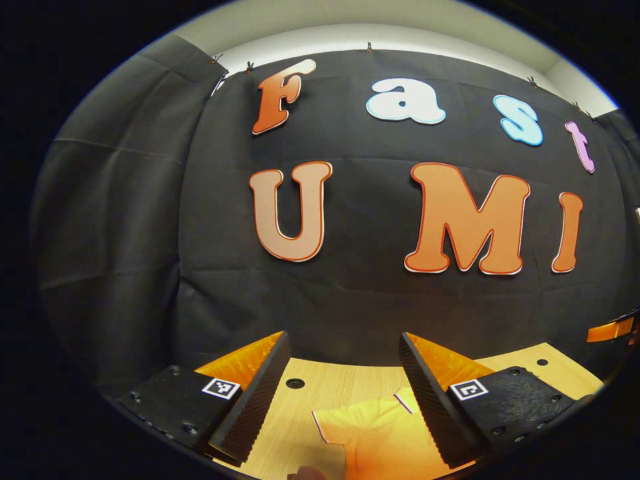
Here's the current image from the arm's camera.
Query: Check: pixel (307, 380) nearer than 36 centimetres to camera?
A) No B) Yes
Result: A) No
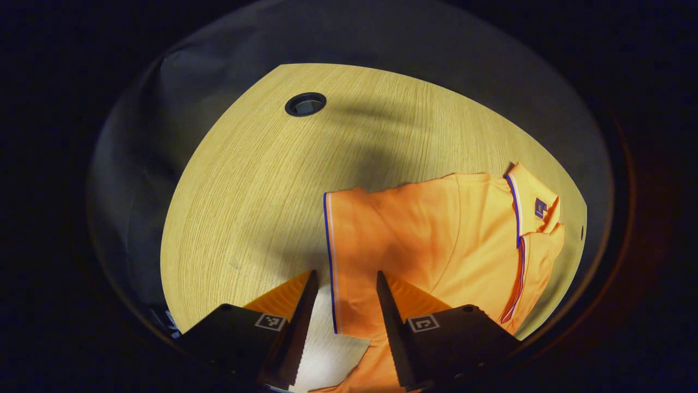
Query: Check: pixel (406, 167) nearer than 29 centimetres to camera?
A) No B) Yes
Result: B) Yes
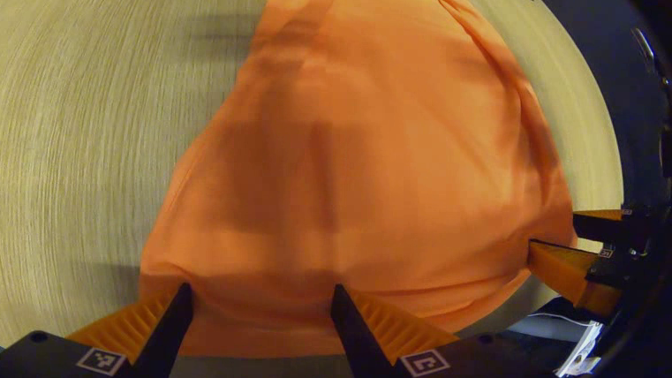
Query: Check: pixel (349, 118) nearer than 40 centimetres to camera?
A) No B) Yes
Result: B) Yes
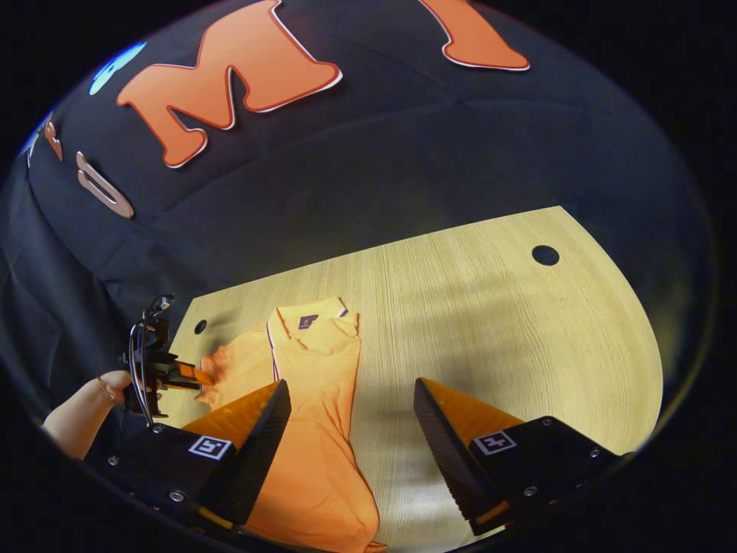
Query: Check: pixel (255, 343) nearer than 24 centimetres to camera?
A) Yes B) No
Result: B) No
